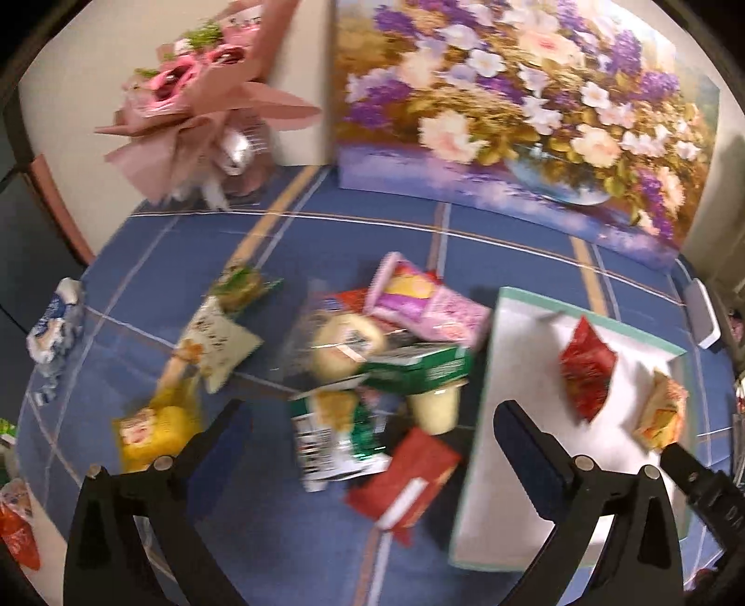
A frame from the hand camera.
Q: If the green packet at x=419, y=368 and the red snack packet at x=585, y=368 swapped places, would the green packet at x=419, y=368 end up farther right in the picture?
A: yes
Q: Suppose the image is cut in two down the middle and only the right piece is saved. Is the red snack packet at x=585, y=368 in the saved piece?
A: yes
